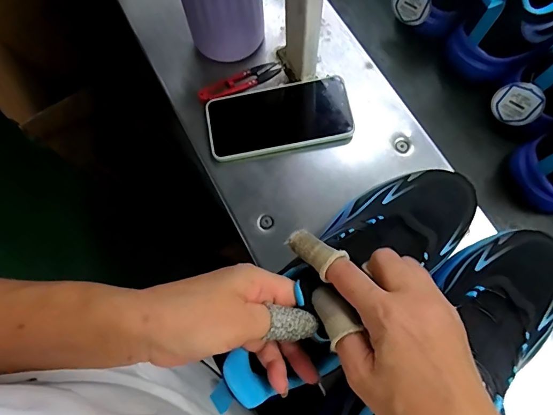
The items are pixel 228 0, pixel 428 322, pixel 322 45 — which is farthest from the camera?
pixel 322 45

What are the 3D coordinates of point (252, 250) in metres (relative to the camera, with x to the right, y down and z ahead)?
(-0.026, 0.046, 0.419)

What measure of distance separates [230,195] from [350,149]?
0.477ft

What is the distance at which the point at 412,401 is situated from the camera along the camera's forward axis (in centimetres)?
20.2

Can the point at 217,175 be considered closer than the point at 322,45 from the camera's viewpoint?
Yes

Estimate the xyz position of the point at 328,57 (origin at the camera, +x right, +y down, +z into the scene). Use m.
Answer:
(0.063, -0.183, 0.472)

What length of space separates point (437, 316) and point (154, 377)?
0.220m

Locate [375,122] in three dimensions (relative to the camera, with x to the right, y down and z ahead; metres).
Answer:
(0.113, -0.098, 0.445)

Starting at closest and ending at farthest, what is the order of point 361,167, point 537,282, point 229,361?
point 229,361 → point 537,282 → point 361,167

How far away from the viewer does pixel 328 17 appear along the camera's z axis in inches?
19.12

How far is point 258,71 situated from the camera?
1.538 feet

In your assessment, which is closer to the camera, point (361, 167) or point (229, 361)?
point (229, 361)

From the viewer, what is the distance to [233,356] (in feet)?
0.882

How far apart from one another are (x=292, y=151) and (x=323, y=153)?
0.035m

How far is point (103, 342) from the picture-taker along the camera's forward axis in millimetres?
221

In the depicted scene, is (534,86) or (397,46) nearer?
(534,86)

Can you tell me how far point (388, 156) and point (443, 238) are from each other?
4.97 inches

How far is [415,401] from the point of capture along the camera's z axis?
20.1 cm

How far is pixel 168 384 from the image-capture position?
0.306 m

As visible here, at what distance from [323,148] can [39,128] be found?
24.54 inches

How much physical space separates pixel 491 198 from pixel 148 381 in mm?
409

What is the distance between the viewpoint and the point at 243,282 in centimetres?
24.6

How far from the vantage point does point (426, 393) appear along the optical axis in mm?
201
